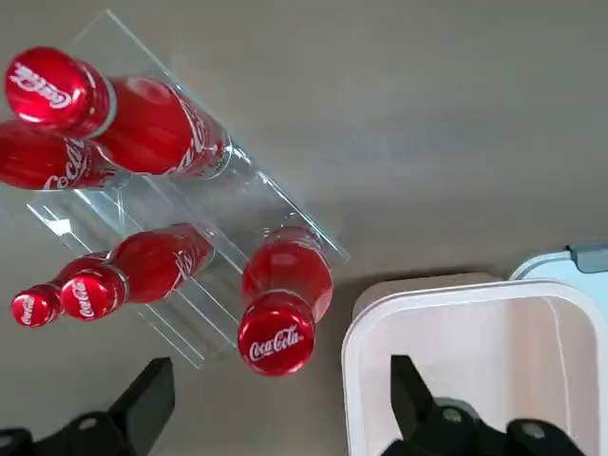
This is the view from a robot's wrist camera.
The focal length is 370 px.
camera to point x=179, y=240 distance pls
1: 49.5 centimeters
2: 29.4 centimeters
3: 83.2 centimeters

2

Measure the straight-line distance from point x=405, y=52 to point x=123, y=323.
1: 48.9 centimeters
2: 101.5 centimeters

1

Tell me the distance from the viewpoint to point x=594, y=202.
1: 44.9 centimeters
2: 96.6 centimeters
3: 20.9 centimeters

1

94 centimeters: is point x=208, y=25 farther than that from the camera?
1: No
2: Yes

1

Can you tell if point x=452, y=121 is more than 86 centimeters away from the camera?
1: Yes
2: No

2

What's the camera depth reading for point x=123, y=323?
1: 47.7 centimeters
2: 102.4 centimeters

1

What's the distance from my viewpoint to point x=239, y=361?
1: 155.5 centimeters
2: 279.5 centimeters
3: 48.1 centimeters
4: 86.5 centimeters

3

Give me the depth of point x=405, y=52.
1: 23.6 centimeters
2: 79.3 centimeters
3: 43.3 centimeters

3

